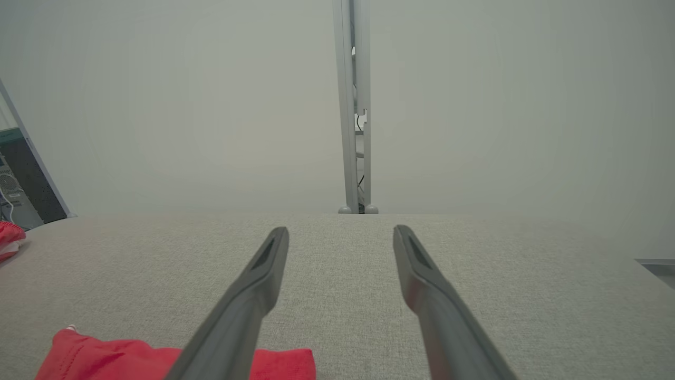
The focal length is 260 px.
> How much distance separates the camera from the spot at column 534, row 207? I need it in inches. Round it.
Approx. 26 inches.
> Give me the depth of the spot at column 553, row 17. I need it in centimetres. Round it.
Approx. 51 centimetres.
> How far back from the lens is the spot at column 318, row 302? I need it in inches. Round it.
Approx. 10 inches.
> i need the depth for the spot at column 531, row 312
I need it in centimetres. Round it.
Approx. 23 centimetres.
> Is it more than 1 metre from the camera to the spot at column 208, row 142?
No.
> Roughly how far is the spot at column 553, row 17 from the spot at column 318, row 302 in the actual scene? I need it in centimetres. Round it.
Approx. 71 centimetres.
